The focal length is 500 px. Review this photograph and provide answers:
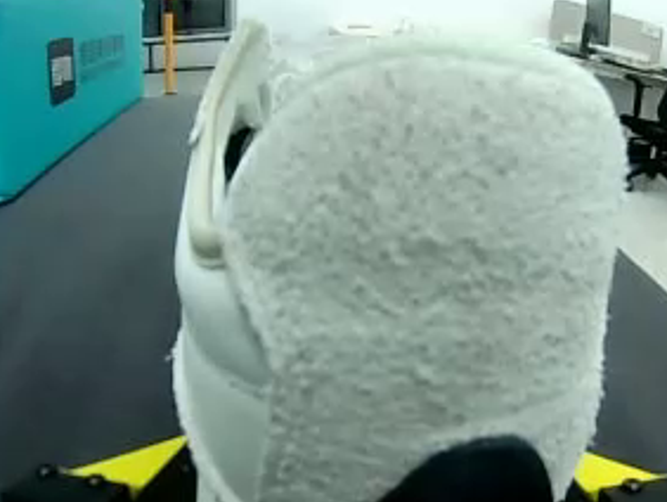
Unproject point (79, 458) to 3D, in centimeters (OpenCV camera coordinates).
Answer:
(-7.9, 6.3, 13.0)

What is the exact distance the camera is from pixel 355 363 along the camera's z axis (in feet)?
0.188

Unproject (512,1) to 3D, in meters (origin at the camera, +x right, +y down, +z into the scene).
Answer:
(1.177, -1.700, 2.909)

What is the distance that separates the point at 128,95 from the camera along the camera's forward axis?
577 millimetres

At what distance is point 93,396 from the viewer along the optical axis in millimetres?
154

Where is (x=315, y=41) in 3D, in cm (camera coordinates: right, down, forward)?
(-12.1, -131.0, 292.8)

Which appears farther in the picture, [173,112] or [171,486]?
[173,112]

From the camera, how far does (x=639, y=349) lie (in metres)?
0.187

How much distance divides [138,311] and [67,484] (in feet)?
0.448

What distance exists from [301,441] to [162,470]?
0.043 m

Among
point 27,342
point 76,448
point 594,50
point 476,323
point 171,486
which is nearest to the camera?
point 476,323

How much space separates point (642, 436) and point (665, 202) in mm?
3150

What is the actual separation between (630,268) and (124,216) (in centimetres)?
30.5

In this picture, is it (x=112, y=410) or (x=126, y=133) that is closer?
(x=112, y=410)

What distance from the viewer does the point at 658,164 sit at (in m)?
2.746

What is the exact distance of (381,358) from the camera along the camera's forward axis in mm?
57

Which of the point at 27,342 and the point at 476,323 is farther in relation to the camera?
the point at 27,342

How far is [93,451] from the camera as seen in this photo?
13.3 cm

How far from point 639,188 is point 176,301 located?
3.303 metres

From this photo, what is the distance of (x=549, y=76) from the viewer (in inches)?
2.02

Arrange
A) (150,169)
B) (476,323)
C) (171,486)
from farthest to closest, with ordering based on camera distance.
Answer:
(150,169) > (171,486) > (476,323)

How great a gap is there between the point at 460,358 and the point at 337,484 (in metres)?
0.024

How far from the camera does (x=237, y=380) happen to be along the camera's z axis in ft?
0.216
